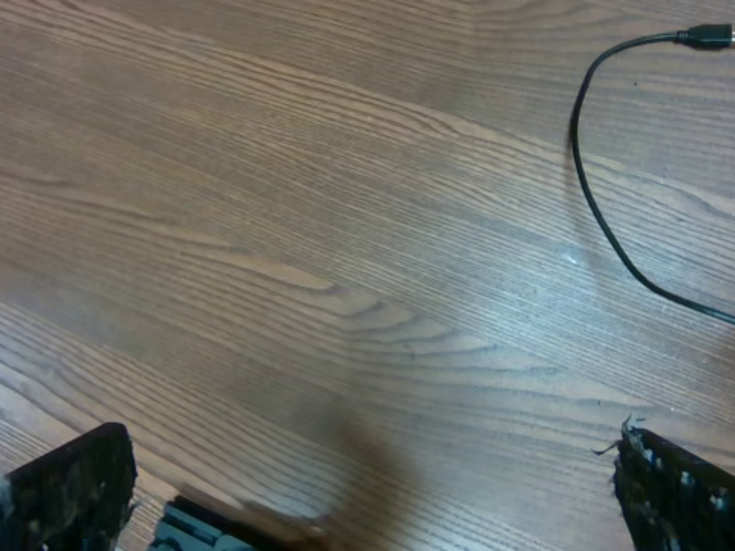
What planar nudge makes the fingers point straight at the black plug at x=711, y=37?
Answer:
25.4 cm right, 7.1 cm up
How far forward of the tool tip is the black plug at x=711, y=37, along the tool axis?
Answer:
34.8 cm
